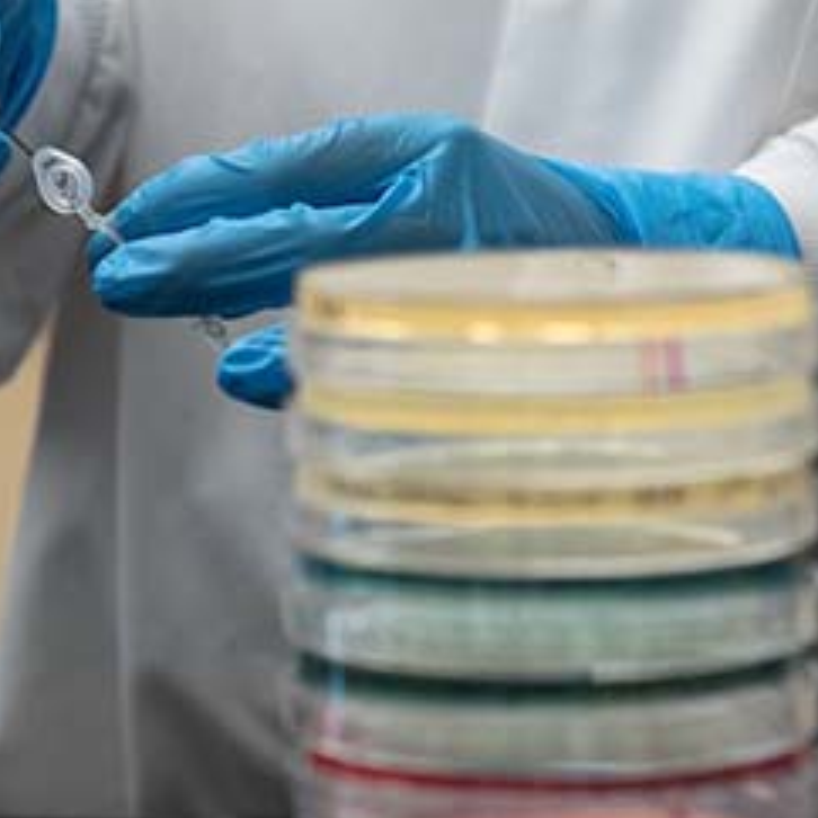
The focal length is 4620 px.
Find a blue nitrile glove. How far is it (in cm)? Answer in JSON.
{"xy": [376, 214], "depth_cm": 107.0}
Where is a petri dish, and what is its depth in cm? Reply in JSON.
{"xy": [556, 620], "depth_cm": 81.7}
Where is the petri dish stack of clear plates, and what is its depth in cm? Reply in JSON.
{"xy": [559, 670], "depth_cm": 81.7}
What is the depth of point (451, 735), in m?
0.822
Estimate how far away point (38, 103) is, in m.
1.280
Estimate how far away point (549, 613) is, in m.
0.817
